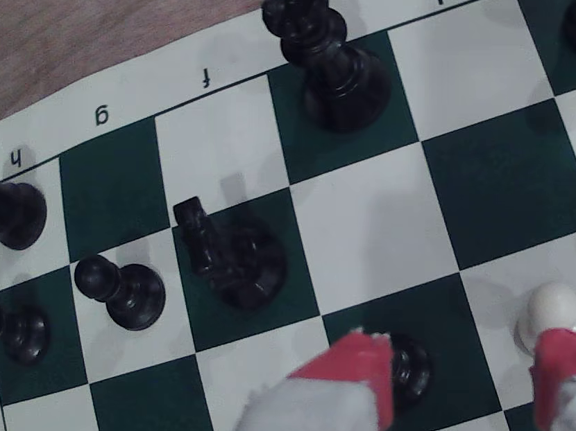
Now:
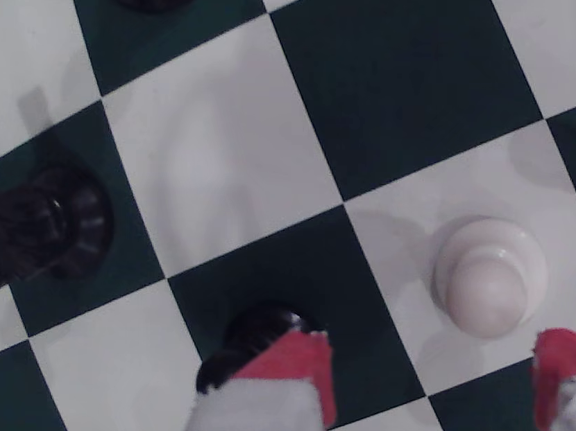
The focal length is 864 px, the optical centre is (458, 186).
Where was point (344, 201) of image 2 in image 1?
[460, 270]
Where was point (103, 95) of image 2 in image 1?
[291, 184]
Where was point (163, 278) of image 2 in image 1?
[318, 315]
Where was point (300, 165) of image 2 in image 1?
[431, 243]
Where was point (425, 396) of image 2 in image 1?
[501, 410]
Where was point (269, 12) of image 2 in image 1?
[421, 140]
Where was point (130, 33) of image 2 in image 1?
[317, 144]
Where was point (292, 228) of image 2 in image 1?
[421, 285]
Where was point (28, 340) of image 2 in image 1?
[194, 354]
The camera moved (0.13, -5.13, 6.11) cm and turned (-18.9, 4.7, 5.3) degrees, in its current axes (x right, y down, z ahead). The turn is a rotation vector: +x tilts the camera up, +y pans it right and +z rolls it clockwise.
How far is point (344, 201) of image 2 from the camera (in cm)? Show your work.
Same point in image 1: (460, 270)
Lens distortion: small
Without the rotation = (460, 270) rotated by (18.9, -4.7, -5.3) degrees = (382, -16)
Parallax in y = -16 - 201 = -217 px
Pixels from centre = -16 - 186 = -202 px
Depth = (focal length × move down - pixels from centre × move ahead) / parallax = (864 × (-5.13) - (-202) × 6.11) / (-217) = (-4432.32 - (-1234.22)) / (-217) = -3198.1 / (-217) = 14.7 cm
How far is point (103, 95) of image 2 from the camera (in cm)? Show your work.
Same point in image 1: (291, 184)
Lens distortion: too large to triangulate
Estimated depth ≈ 15.0 cm
